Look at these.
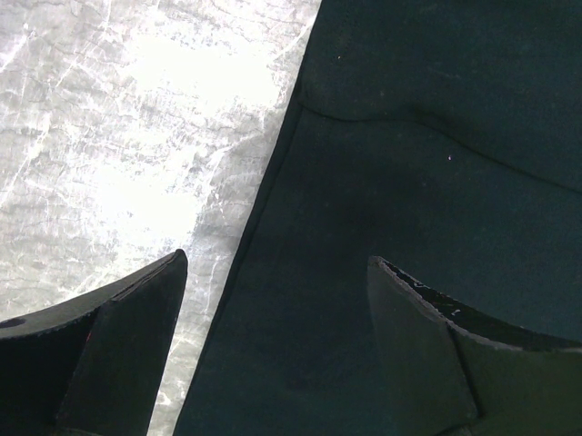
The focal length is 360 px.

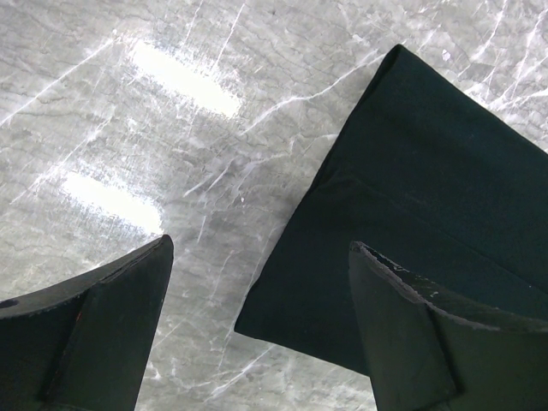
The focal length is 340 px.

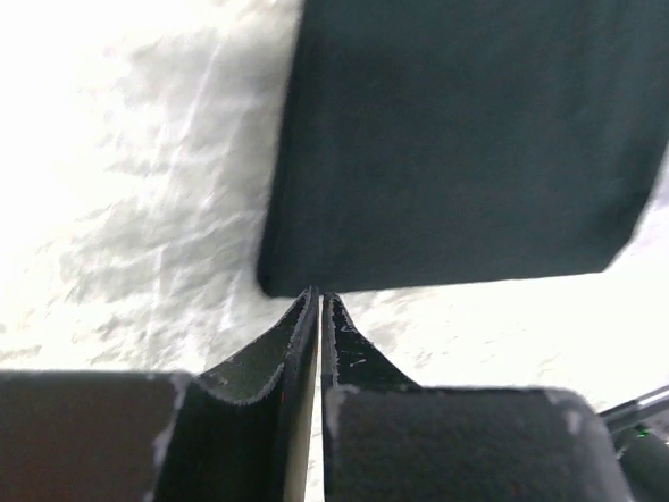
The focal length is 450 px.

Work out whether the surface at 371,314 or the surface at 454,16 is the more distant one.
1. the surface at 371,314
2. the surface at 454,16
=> 1. the surface at 371,314
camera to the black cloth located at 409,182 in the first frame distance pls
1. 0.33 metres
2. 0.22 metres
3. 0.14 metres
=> 2. 0.22 metres
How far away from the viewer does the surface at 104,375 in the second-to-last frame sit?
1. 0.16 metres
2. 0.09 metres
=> 2. 0.09 metres
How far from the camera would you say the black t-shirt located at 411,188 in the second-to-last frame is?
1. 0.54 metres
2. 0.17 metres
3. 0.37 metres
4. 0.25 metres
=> 4. 0.25 metres
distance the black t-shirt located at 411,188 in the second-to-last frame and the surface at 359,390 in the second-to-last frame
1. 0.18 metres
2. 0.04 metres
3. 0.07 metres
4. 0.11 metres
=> 1. 0.18 metres
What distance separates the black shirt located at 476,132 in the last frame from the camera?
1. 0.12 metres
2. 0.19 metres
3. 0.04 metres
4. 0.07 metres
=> 2. 0.19 metres
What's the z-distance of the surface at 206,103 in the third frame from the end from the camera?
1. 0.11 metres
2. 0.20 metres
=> 2. 0.20 metres
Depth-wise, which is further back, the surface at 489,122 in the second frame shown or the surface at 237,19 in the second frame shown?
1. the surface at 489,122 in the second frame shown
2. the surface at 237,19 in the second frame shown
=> 1. the surface at 489,122 in the second frame shown
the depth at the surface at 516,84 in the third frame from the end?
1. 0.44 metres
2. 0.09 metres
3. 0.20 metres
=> 3. 0.20 metres
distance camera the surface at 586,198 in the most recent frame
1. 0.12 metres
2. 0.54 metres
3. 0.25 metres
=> 3. 0.25 metres
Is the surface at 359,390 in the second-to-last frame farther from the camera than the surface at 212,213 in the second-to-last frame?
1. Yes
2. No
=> 1. Yes
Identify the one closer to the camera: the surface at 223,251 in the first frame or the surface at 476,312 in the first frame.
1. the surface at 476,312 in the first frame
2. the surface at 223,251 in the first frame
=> 1. the surface at 476,312 in the first frame
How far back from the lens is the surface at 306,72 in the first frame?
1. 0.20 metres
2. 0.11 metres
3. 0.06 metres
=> 1. 0.20 metres
